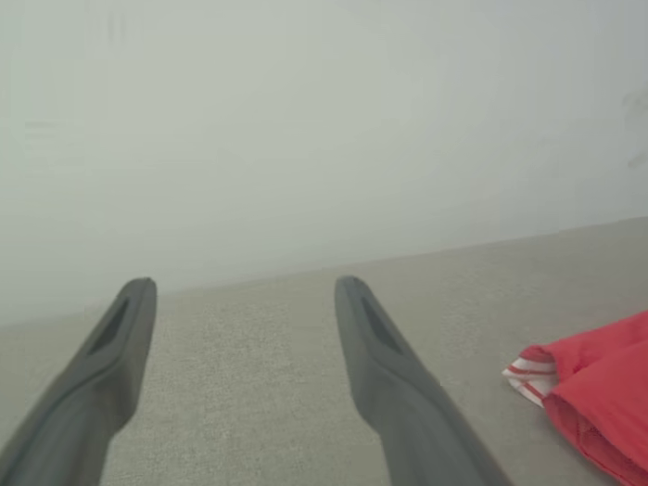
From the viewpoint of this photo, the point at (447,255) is 48.5 cm away.
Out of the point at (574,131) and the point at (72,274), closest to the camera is the point at (72,274).
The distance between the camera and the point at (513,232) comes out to 74.7 cm.
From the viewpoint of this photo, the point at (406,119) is 61.3 cm away.
